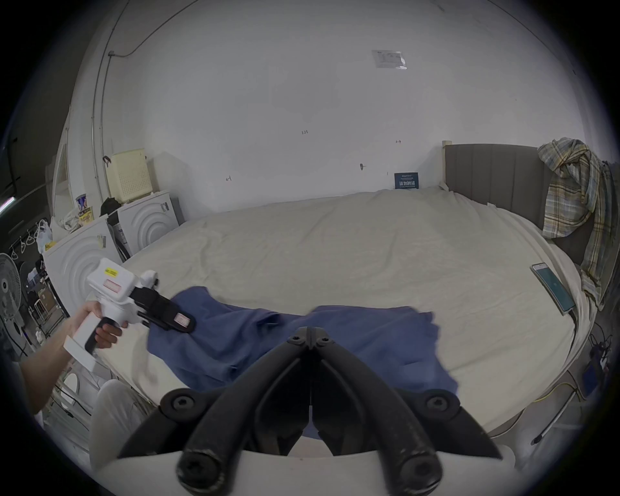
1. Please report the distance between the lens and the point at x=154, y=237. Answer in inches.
Roughly 43.1 inches.
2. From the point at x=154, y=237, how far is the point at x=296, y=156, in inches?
Estimated: 48.9 inches.
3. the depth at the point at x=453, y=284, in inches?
10.8 inches or so.
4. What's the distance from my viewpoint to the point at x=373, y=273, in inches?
Roughly 14.4 inches from the viewpoint.
